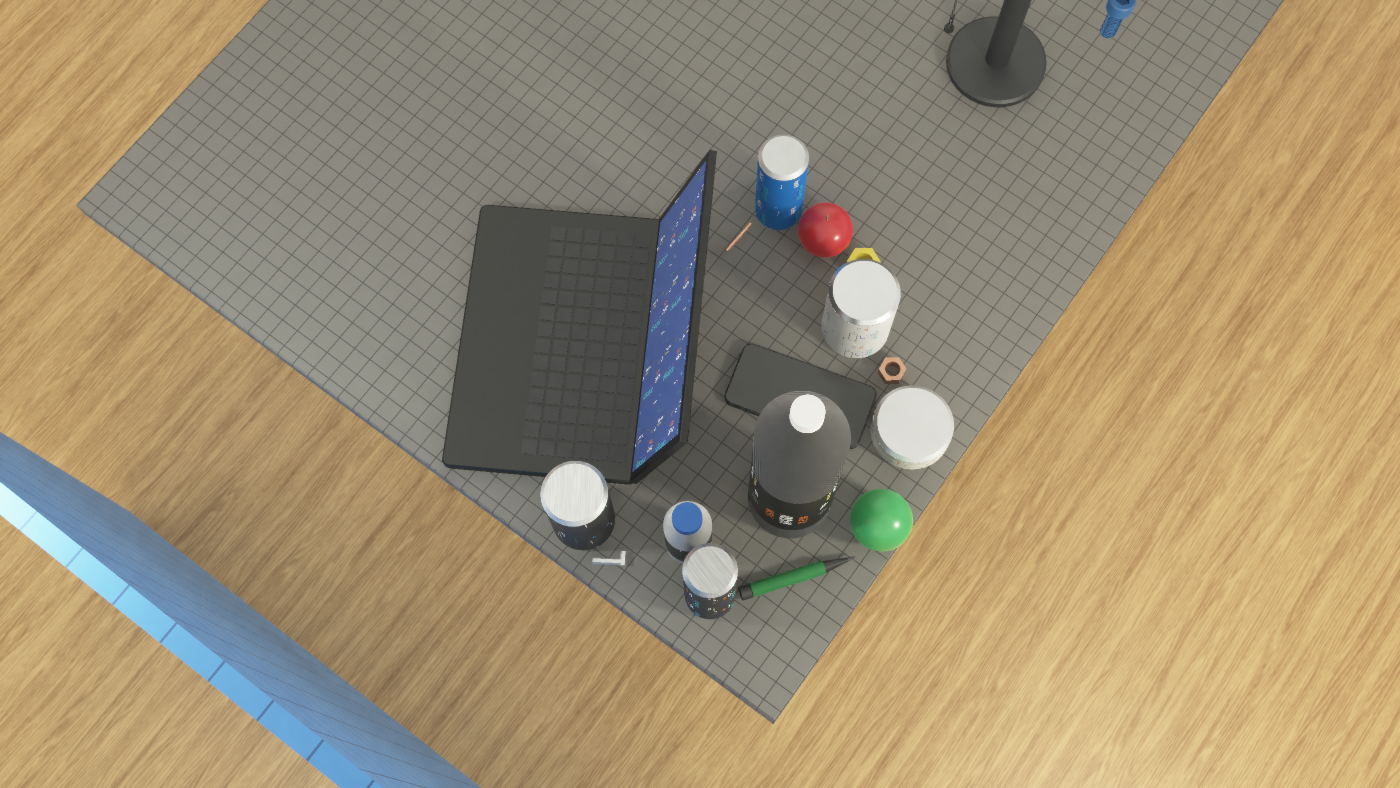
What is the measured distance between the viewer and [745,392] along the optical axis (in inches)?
62.86

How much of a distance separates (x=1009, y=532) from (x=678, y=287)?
922 mm

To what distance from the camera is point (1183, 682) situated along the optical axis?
215.4 centimetres

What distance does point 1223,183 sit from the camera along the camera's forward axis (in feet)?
7.860

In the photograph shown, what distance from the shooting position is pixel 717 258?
5.424 ft

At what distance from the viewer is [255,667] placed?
1354 millimetres

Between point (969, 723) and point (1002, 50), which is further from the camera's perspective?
point (969, 723)

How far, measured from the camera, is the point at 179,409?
90.20 inches

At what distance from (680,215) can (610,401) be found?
21.2cm

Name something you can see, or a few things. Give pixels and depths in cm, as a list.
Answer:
- hex key (612,561): 154.3 cm
- laptop (580,338): 161.2 cm

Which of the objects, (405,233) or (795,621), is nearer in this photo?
(795,621)

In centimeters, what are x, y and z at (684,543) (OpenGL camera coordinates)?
(-1.5, -14.8, -146.7)

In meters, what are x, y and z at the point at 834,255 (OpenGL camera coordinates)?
(0.148, 0.152, -1.630)

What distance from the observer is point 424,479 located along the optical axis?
7.397 feet

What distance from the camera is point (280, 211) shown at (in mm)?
1674

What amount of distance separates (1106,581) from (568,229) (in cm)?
103.6

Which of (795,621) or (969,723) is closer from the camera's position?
(795,621)

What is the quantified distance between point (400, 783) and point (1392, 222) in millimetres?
1839
